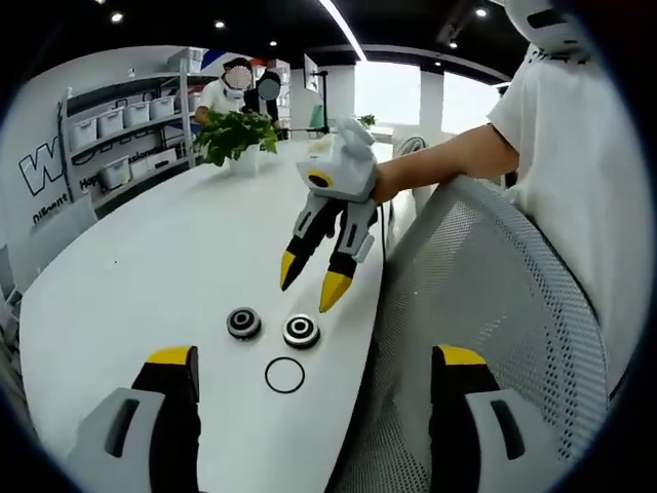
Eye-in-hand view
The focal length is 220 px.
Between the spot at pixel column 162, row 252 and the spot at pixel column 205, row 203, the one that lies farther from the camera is the spot at pixel column 205, row 203.
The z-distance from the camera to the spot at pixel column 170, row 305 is 0.27 metres.
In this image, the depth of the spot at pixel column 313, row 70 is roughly 1.62 metres.
